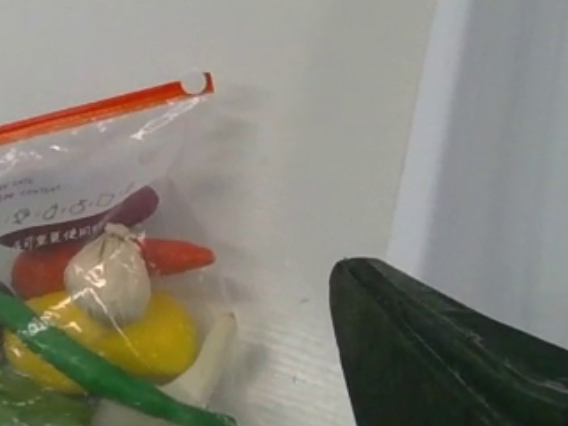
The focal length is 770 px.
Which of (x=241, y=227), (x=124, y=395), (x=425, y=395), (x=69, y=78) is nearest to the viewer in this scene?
(x=425, y=395)

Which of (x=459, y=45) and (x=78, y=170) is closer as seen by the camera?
(x=459, y=45)

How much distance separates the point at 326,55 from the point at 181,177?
126mm

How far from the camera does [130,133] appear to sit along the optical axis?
0.524 meters

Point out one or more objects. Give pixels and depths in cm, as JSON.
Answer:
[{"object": "thin green pepper", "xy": [52, 334], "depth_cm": 40.5}]

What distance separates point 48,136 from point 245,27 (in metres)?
0.162

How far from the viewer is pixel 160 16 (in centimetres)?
56.1

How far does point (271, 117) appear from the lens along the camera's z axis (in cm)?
51.2

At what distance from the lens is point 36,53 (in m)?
0.569

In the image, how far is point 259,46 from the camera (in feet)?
1.755

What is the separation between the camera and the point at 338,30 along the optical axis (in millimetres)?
527

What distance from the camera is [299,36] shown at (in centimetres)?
53.1

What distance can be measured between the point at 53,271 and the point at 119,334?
0.193 feet

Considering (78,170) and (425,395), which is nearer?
(425,395)

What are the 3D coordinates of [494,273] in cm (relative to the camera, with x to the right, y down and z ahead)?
(11.2, 3.2, 45.2)

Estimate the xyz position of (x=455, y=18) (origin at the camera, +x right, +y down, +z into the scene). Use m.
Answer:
(0.072, -0.085, 0.349)

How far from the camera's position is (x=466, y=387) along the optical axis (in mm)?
100

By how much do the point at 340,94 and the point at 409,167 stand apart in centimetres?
19.2
